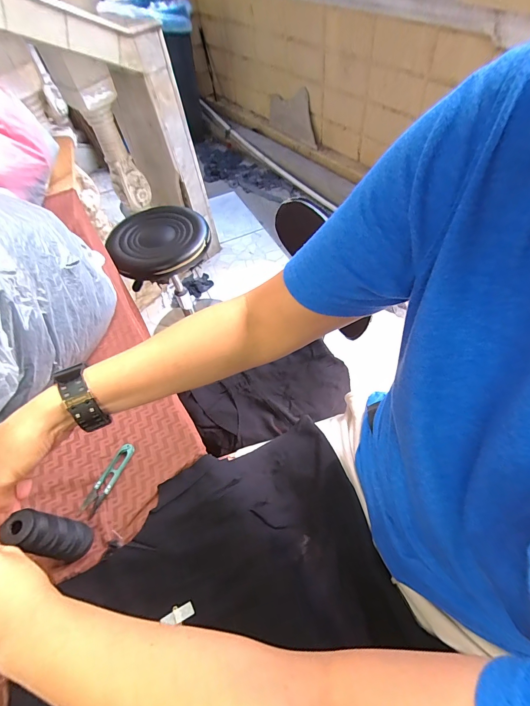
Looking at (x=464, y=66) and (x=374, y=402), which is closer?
(x=374, y=402)

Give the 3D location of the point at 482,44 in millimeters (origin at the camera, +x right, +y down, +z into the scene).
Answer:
(796, -1126, 1235)

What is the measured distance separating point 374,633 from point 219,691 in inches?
12.03

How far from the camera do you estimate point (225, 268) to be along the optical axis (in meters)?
1.63

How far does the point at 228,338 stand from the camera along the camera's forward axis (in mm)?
355

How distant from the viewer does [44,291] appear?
48.1 centimetres

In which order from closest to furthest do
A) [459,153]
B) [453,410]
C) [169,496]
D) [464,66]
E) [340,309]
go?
[459,153]
[453,410]
[340,309]
[169,496]
[464,66]

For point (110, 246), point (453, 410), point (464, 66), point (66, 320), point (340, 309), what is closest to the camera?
point (453, 410)

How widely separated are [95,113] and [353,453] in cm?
132.1

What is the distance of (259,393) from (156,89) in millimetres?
1163

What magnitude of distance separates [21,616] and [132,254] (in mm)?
918

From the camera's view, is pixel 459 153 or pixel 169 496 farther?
pixel 169 496

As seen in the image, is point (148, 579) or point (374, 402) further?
point (374, 402)

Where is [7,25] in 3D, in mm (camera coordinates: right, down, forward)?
(-606, -772, 828)

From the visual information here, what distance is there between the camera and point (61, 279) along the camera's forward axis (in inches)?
20.53

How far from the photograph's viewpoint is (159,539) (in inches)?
16.25

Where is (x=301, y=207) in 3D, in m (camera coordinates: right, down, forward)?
(0.080, -0.313, 0.735)

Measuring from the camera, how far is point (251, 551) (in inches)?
16.12

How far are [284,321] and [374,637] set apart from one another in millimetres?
390

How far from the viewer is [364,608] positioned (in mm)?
417

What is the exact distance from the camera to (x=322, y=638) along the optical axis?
38.9 centimetres

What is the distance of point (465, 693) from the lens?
0.14 meters

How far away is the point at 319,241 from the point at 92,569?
0.44 m
